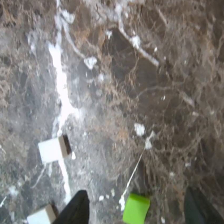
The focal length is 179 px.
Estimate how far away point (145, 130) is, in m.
0.140
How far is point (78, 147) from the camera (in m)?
0.145
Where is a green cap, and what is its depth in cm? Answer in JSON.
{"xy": [136, 210], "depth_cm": 13.4}
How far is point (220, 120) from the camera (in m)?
0.136
